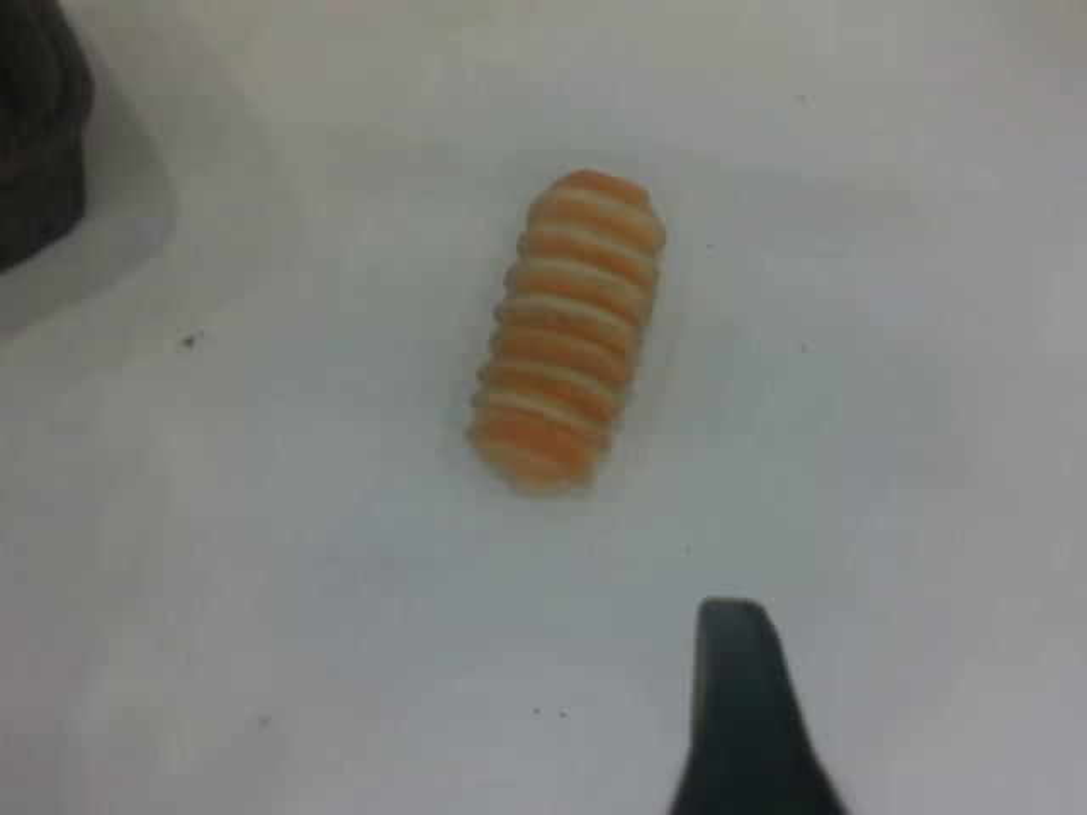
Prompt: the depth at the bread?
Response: The depth is 426mm.

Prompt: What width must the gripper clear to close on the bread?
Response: It measures about 63mm.

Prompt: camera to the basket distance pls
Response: That's 431mm.

